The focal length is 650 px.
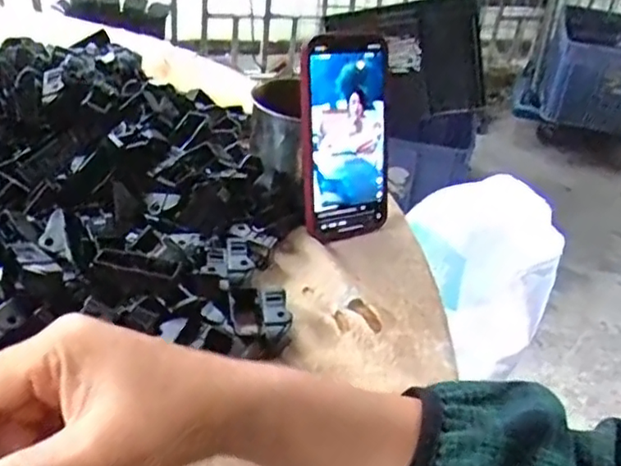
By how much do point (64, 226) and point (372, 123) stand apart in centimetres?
25.4

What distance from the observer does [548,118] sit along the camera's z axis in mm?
2701

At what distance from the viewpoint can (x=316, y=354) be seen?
1.416 ft

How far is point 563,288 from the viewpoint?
1979 mm

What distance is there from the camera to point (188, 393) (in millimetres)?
240

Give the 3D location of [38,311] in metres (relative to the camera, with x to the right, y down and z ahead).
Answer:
(-0.150, 0.043, 0.362)

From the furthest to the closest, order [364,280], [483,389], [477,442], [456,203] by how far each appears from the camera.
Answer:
[456,203] > [364,280] > [483,389] > [477,442]

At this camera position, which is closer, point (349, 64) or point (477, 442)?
point (477, 442)

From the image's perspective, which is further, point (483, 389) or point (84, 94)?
point (84, 94)

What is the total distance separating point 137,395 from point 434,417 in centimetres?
14.1

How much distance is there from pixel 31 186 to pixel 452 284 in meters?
0.75

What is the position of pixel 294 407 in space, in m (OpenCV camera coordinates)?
(-0.006, 0.071, 0.268)

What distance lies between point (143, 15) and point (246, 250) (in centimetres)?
222.2

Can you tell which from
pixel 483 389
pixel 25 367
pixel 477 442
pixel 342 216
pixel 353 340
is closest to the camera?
pixel 25 367

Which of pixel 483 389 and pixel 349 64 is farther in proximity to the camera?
pixel 349 64

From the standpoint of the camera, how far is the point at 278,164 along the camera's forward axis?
0.56m

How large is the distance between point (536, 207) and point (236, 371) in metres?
0.76

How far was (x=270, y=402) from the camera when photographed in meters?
0.26

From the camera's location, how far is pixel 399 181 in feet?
6.71

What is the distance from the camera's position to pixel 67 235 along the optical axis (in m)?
0.41

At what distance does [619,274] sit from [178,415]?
210.9 centimetres

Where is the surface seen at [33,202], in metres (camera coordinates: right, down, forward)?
(-0.199, -0.022, 0.468)

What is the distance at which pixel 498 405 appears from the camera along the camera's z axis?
1.028 feet
